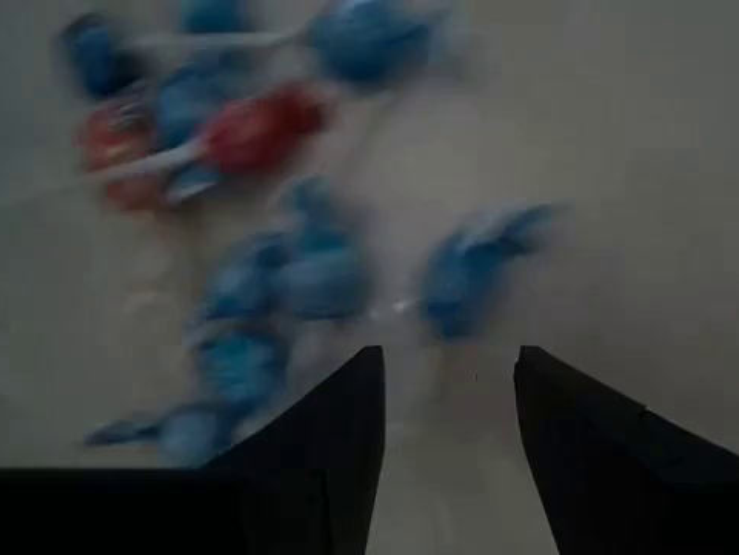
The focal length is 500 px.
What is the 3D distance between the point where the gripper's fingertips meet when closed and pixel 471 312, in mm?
29

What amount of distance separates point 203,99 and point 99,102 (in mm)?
39

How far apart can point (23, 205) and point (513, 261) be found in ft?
0.582

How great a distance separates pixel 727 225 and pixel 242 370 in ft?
0.429

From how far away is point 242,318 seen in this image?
14.4 centimetres

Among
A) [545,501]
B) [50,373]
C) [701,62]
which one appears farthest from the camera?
[50,373]

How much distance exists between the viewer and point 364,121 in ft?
0.482

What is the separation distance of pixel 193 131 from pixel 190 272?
0.145 feet

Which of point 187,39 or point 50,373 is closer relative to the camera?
point 187,39

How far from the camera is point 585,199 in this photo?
12.5cm

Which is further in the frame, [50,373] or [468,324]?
[50,373]

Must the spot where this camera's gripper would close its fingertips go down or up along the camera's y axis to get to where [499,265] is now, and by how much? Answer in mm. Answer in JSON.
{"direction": "up", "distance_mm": 22}

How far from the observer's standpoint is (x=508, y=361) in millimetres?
131

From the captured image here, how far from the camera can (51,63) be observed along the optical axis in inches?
7.49

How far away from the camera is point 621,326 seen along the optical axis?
0.121 metres

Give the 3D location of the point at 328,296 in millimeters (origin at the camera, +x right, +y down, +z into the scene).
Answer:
(-11, 5, 137)

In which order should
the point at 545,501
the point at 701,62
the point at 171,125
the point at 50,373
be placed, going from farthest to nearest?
the point at 50,373
the point at 171,125
the point at 701,62
the point at 545,501

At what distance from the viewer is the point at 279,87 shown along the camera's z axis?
0.152 m

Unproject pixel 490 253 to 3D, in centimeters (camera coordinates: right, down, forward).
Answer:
(3.3, -0.6, 13.3)

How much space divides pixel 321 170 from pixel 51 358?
0.396 ft

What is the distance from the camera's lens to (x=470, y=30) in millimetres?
137

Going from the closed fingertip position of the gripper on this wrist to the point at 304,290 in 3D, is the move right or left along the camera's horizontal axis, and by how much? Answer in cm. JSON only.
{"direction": "left", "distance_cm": 3.6}

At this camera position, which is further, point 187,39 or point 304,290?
point 187,39

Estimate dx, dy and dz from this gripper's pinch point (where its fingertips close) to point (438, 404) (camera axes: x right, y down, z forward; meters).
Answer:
(0.000, 0.016, 0.029)

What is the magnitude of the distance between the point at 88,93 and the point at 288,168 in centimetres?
6.8

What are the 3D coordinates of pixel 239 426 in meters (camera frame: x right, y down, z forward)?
(-0.038, 0.043, 0.149)

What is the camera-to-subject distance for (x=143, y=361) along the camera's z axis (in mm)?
172
